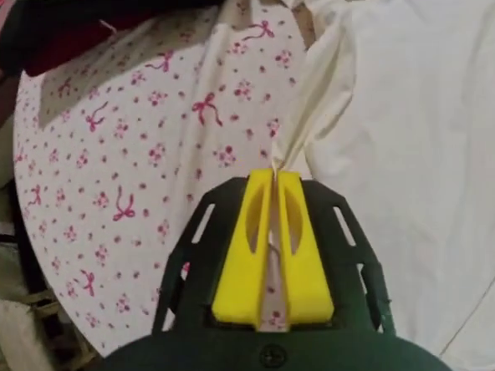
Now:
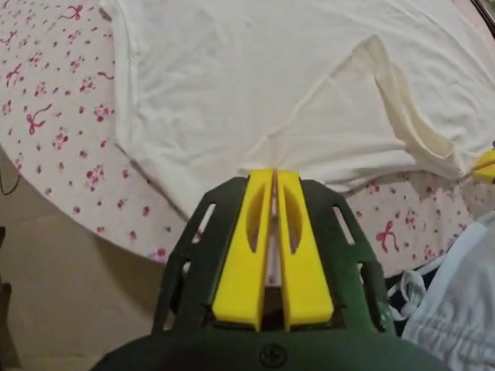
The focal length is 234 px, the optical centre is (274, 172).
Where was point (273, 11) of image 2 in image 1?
[460, 229]
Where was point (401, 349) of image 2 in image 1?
on the gripper
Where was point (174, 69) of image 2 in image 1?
hidden
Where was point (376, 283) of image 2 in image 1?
on the gripper
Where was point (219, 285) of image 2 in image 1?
on the gripper
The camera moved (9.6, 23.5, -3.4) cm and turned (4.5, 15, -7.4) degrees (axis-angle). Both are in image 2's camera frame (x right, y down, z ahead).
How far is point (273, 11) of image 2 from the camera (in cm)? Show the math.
Match in image 1: (460, 229)
Lens distortion: too large to triangulate
Depth by eye ≈ 20.5 cm
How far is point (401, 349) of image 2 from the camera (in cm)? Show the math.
Match in image 1: it moves with the camera, so can't triangulate
Depth by eye ≈ 4.4 cm
